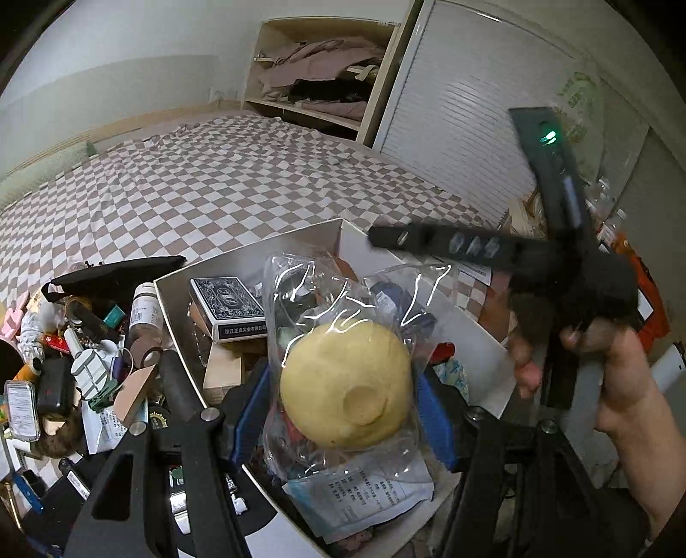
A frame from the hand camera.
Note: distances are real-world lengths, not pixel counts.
[request] How far apart, point to point, are the point at (232,371) and the point at (281,218)? Tell me briefly.
[reply] approx 40.4 cm
[request] distance camera the point at (207,217)
Tell me briefly.
[reply] Its depth is about 47.9 cm.
[request] Does the point at (389,389) or the point at (229,309) sit farther from the camera? Tell me briefly.
[reply] The point at (229,309) is more distant.
[request] Is the point at (505,161) nearer to the point the photo was taken from than the point at (232,371)? (Y/N)
[reply] N
